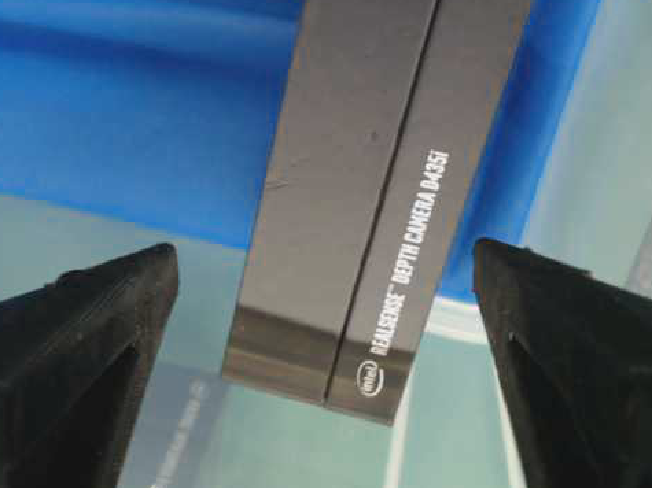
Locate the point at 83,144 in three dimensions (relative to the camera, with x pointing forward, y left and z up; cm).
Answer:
(32.7, 8.9, 3.6)

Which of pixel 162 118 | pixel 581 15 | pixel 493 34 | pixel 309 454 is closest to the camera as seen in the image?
pixel 493 34

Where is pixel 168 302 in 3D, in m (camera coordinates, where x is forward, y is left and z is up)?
(0.151, 0.027, -0.010)

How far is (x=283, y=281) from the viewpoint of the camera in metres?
0.240

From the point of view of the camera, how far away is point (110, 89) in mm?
318

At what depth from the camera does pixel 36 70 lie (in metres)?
0.319

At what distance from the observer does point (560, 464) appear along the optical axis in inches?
4.78

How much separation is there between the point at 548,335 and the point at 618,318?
0.010 m

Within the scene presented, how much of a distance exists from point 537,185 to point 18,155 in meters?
0.190

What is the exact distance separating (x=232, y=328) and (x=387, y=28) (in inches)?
3.65

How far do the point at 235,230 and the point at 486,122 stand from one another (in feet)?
0.454

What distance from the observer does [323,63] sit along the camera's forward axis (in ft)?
0.708

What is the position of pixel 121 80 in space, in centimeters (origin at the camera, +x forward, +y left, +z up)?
(31.6, 7.2, 5.8)

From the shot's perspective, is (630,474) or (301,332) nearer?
(630,474)

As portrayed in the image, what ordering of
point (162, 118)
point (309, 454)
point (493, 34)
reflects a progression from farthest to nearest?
1. point (309, 454)
2. point (162, 118)
3. point (493, 34)

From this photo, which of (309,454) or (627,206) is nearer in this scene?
(627,206)

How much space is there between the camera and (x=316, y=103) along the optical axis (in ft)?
0.721

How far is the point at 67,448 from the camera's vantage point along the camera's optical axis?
0.404ft

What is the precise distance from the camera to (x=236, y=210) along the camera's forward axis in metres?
0.328

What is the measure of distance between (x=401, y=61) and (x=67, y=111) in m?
0.157

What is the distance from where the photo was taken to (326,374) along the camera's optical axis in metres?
0.249

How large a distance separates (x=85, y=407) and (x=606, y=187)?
0.615ft

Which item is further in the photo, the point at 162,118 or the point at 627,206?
the point at 162,118
